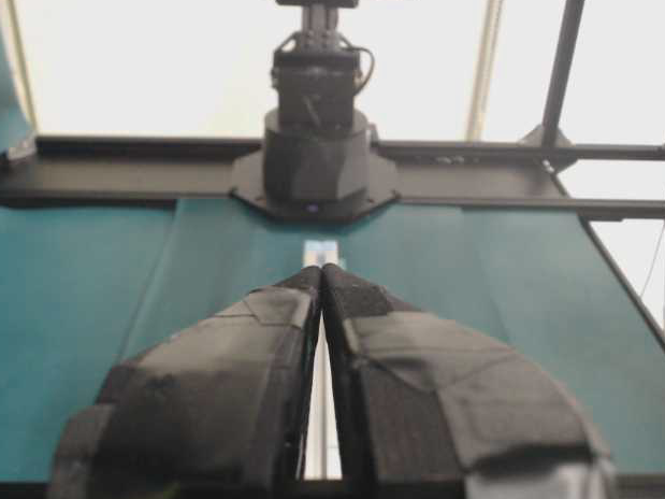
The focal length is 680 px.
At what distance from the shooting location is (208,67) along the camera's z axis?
149.1 cm

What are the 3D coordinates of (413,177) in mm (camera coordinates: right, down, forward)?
(98, -87, 830)

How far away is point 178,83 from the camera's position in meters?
1.51

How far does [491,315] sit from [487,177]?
31.3 centimetres

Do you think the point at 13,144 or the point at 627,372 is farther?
the point at 13,144

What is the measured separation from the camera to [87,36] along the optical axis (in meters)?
1.47

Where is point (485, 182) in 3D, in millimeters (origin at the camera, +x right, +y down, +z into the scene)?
(184, -81, 826)

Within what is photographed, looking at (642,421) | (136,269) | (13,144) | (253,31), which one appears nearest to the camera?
(642,421)

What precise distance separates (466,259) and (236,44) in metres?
1.00

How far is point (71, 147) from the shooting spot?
0.88 metres

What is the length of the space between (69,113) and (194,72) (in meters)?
0.32

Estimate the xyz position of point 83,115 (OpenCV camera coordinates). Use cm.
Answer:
(-57.3, -30.8, 156.1)

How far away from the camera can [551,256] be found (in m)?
0.66

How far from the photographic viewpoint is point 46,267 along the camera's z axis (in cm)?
62.2

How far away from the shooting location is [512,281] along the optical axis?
2.031 feet

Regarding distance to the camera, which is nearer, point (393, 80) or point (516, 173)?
point (516, 173)

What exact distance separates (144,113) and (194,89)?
134 millimetres

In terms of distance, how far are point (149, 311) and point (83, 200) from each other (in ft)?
0.78

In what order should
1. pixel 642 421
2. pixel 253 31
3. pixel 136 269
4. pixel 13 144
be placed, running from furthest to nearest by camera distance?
pixel 253 31 > pixel 13 144 > pixel 136 269 > pixel 642 421

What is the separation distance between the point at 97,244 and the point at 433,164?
42.7 centimetres

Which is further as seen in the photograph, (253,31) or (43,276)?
(253,31)

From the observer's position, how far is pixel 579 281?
62.3 cm

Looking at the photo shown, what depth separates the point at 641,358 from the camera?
52.6 centimetres
